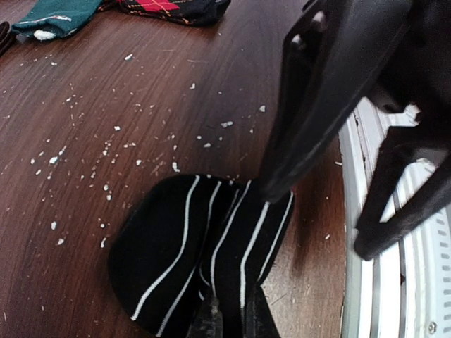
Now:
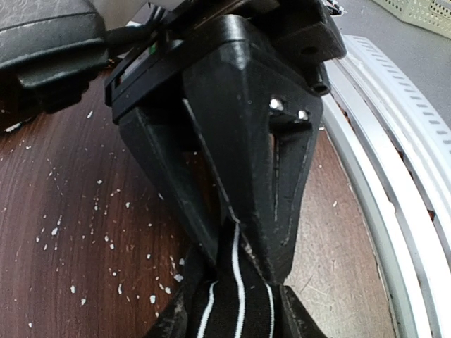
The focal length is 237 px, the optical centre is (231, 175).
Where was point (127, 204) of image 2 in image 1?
[138, 162]
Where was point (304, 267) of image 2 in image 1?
[282, 284]
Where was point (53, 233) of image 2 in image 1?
[51, 161]
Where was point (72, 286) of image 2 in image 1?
[54, 222]
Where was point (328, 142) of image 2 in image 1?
[340, 179]
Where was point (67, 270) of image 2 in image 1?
[53, 204]
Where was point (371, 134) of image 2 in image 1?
hidden
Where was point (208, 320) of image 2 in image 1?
moved
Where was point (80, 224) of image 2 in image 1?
[83, 163]
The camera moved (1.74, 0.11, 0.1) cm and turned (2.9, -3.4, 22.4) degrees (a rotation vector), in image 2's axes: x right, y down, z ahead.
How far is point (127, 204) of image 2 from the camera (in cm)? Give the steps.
Same point in image 1: (138, 162)
Lens distortion: too large to triangulate
Depth by eye ≈ 12.7 cm
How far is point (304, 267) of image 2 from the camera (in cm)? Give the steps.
Same point in image 1: (282, 284)
Lens distortion: too large to triangulate
Depth by eye ≈ 10.6 cm
